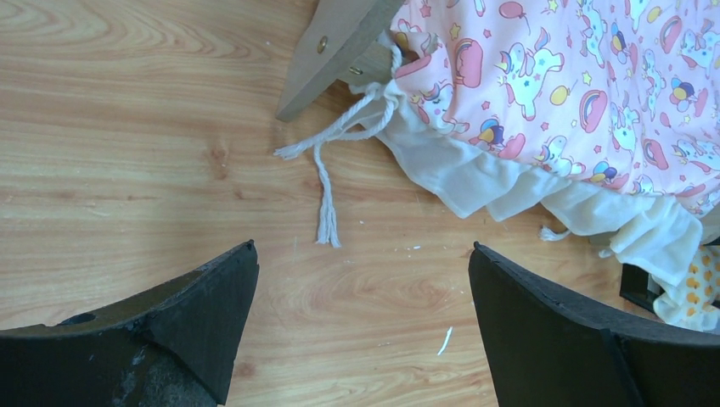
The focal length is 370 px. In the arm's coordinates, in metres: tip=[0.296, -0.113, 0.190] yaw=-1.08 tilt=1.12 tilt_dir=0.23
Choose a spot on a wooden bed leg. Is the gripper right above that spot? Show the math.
Wooden bed leg: pixel (348, 25)
Spot straight below the gripper: (261, 257)
Offset right in the picture ≈ 0.009 m
Offset up in the picture ≈ 0.127 m
Picture right, in the arm's axes = (cos(yaw), sin(yaw)) = (cos(-1.08), sin(-1.08)) = (0.471, -0.882)
Picture up, in the arm's axes = (-sin(yaw), cos(yaw)) = (0.882, 0.471)
Move = offset right × picture right + offset up × picture up = 0.009 × (0.471, -0.882) + 0.127 × (0.882, 0.471) = (0.116, 0.052) m
Goal = tip + move = (0.296, -0.113) + (0.116, 0.052) = (0.412, -0.061) m
Distance to move = √(0.116² + 0.052²) = 0.127 m
Lined up (within 0.02 m)? 0.127 ≥ 0.02, so no
